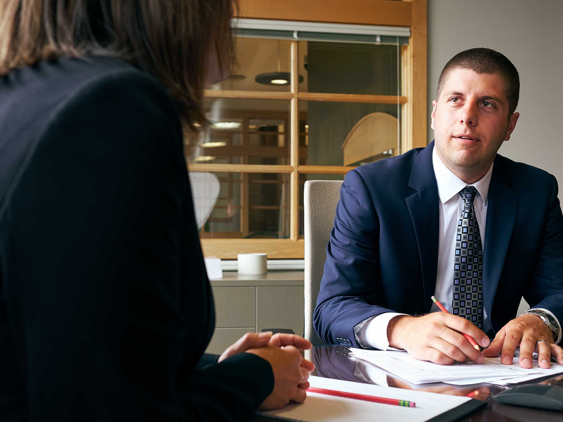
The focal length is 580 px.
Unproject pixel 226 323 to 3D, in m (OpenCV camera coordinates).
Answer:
(-0.27, 0.55, 2.84)

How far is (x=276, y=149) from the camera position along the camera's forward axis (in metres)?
3.38

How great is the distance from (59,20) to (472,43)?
10.8 ft

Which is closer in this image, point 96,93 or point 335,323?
point 96,93

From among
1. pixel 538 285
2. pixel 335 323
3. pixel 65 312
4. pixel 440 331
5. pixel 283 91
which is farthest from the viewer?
pixel 283 91

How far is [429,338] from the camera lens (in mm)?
1078

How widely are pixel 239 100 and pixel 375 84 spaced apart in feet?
2.72

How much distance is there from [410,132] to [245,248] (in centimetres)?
119

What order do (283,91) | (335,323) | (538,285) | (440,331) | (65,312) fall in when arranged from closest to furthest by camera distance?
1. (65,312)
2. (440,331)
3. (335,323)
4. (538,285)
5. (283,91)

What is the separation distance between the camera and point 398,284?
61.5 inches

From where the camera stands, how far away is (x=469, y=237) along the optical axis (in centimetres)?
157

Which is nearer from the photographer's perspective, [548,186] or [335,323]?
[335,323]

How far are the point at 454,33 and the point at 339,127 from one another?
89 cm

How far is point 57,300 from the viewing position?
0.45 metres

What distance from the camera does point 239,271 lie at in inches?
122

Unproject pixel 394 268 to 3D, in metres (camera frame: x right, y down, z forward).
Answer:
(0.30, 0.16, 1.56)

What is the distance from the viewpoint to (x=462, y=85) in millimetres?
1640

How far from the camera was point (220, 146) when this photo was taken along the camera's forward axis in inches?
131

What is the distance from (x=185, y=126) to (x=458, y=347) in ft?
2.20

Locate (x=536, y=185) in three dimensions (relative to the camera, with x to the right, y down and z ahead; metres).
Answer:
(0.76, -0.08, 1.71)

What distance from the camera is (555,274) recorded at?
1591 mm

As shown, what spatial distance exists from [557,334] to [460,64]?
0.80m

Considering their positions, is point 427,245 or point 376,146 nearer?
point 427,245
